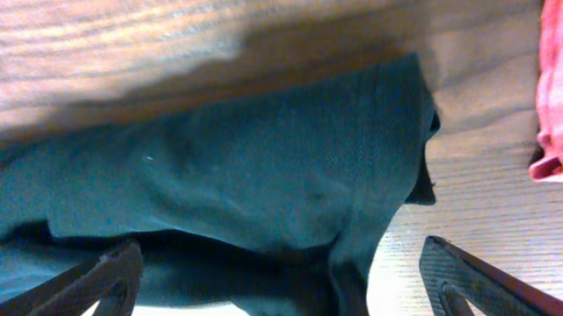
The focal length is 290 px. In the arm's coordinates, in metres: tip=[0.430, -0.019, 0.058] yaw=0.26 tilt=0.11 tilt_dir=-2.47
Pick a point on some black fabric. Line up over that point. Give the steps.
Black fabric: at (257, 185)
Going straight down, the gripper lands at: (284, 215)
Offset right in the image: about -0.010 m
Offset up in the image: about 0.016 m
Image right, in the arm's axes = (cos(yaw), sin(yaw)) = (cos(0.26), sin(0.26)) = (0.966, 0.257)
Image up, in the arm's axes = (-sin(yaw), cos(yaw)) = (-0.257, 0.966)
Move = offset right * image right + offset up * image up = -0.010 * (0.966, 0.257) + 0.016 * (-0.257, 0.966) = (-0.014, 0.013) m
Target = tip + move = (0.430, -0.019) + (-0.014, 0.013) = (0.416, -0.006) m
Distance to move = sqrt((-0.014)^2 + 0.013^2) = 0.019 m
Lined up to begin with (within 0.02 m)? 0.019 < 0.02, so yes
